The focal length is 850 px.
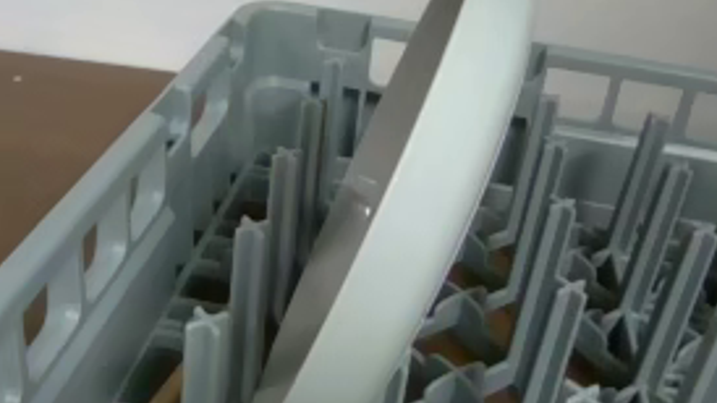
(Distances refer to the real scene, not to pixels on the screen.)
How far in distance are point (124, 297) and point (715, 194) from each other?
0.330 metres

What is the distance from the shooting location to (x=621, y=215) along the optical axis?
461 mm

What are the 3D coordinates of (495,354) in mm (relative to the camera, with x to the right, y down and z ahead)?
(60, 67, 377)

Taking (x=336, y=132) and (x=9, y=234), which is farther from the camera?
(x=336, y=132)

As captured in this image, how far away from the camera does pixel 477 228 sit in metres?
0.468

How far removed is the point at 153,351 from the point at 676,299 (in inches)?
8.40

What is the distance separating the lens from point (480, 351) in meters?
0.382

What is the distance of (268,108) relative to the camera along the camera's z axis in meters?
0.490

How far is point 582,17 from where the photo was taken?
602mm

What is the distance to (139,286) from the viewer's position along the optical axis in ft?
1.059

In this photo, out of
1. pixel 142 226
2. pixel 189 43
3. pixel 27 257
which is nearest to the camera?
pixel 27 257

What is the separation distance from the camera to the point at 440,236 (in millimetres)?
188

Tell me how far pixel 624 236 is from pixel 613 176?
0.040 meters

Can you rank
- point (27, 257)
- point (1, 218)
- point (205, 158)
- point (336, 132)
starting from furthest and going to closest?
point (336, 132), point (1, 218), point (205, 158), point (27, 257)

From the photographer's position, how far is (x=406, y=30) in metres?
0.474

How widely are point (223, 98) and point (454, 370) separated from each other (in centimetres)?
18.2

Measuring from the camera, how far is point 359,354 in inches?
7.62

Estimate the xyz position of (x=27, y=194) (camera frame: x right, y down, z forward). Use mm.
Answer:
(-182, -4, 466)

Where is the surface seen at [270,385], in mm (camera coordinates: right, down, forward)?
(-33, 70, 323)

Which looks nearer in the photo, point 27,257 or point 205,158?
point 27,257

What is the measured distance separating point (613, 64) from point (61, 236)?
1.039 ft

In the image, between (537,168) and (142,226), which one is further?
(537,168)

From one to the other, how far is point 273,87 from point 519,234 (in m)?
0.166
